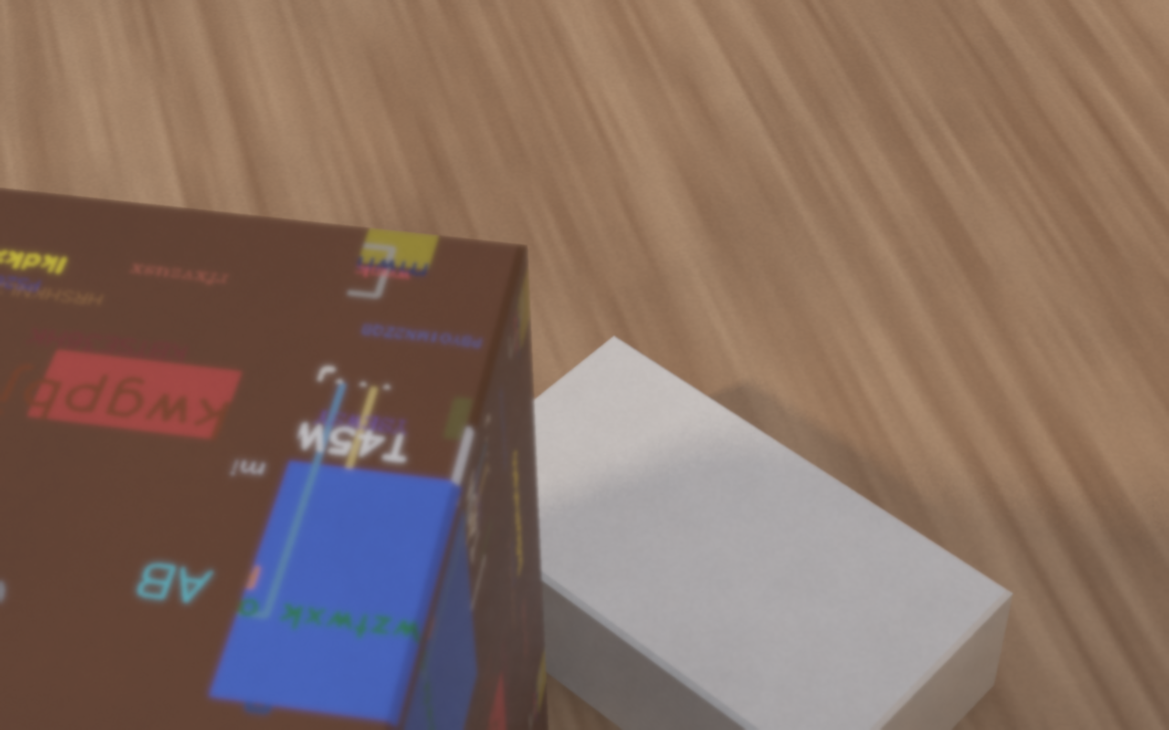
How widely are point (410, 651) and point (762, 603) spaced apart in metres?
0.131

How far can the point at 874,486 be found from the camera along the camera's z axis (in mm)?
371

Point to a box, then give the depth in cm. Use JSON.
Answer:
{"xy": [738, 573], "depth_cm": 32.8}

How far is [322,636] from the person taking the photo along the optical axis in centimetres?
20.0

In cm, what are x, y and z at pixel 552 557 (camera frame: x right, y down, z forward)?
(-0.5, 2.8, 33.0)

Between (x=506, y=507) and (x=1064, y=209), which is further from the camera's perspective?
(x=1064, y=209)

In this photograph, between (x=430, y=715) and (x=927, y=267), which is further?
(x=927, y=267)

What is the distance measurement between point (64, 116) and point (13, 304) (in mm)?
217

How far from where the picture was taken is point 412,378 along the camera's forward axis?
22.2cm

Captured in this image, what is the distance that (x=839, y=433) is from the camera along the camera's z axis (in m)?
0.379

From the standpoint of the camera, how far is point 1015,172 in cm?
42.3

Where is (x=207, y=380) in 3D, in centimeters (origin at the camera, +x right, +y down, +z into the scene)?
(-3.7, 0.2, 22.2)

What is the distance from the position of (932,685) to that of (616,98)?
0.162 metres

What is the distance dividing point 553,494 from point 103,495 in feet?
0.436

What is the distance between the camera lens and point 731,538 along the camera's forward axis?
332 millimetres

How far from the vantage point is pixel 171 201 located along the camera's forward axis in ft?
1.380

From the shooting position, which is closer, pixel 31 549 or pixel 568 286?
pixel 31 549

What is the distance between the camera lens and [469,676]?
0.231 meters
